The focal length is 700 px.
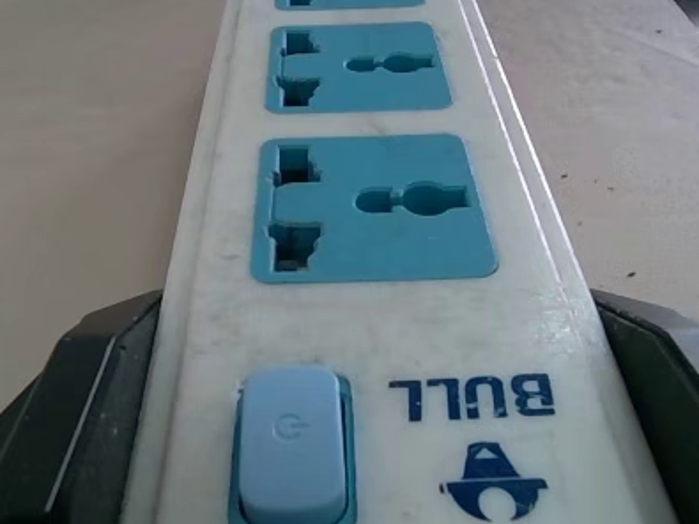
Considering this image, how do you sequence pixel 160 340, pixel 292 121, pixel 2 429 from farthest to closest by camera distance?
pixel 292 121, pixel 160 340, pixel 2 429

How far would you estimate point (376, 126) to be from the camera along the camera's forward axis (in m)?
0.118

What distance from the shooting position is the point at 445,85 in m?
0.128

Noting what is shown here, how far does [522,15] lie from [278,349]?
159 millimetres

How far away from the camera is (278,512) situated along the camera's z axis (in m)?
0.067

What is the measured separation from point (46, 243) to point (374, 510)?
9.5 cm

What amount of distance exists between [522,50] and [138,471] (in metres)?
0.159

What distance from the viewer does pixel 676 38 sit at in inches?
7.69

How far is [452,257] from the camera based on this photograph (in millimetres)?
96

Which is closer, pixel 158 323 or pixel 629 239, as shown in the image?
pixel 158 323

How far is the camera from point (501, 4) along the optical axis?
0.212m

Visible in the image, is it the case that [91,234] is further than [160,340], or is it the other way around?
[91,234]

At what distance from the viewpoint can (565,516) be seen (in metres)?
0.070

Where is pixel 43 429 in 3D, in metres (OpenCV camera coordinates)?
(-0.029, 0.016, 0.063)

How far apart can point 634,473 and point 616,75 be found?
13.5 cm

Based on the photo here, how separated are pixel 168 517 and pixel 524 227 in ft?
0.201

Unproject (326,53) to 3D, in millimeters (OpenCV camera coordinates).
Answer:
(-5, -40, 135)

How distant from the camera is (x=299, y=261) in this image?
101 mm

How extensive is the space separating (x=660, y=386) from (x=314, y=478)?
37mm

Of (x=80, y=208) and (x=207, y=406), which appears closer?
(x=207, y=406)

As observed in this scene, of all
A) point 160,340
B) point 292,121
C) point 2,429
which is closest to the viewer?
point 2,429

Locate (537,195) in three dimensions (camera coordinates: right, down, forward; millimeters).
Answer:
(28, -10, 106)

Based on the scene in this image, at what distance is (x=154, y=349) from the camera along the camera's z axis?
0.085 meters
